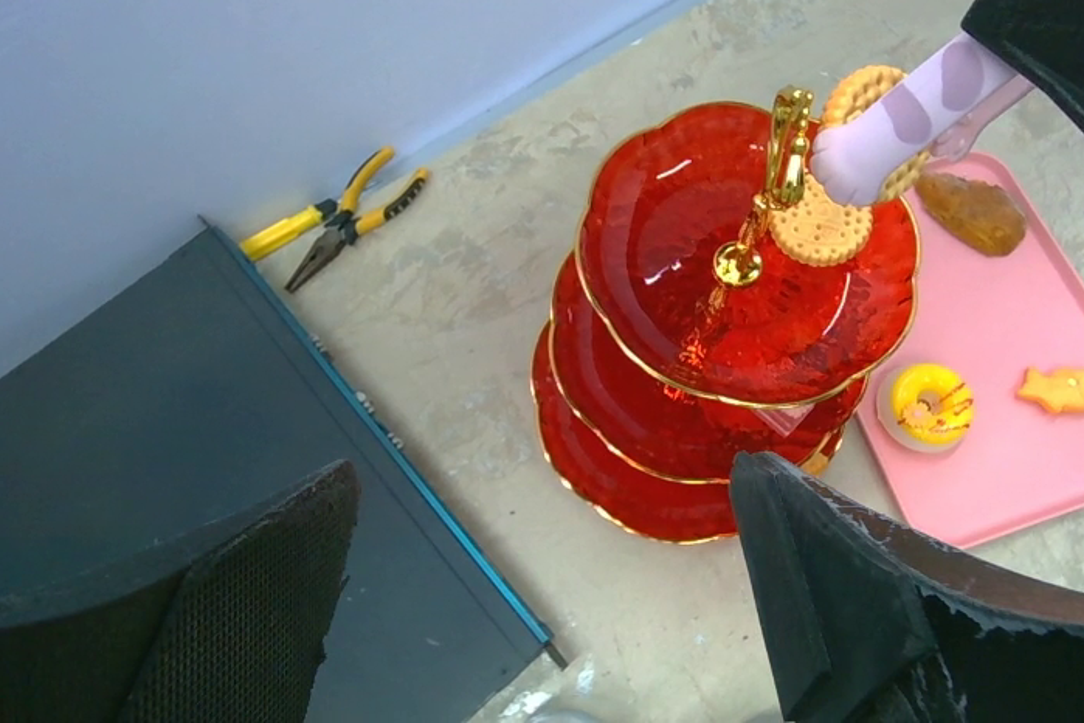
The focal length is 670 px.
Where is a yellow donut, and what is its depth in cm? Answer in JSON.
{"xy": [925, 401], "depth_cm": 50.2}
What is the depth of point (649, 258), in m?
0.316
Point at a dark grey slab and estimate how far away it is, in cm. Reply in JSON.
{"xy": [185, 390], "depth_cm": 51.6}
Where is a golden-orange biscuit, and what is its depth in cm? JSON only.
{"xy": [1066, 390], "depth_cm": 50.6}
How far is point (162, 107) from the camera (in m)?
0.483
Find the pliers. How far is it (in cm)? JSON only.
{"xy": [345, 227], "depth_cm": 59.8}
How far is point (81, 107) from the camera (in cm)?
45.1
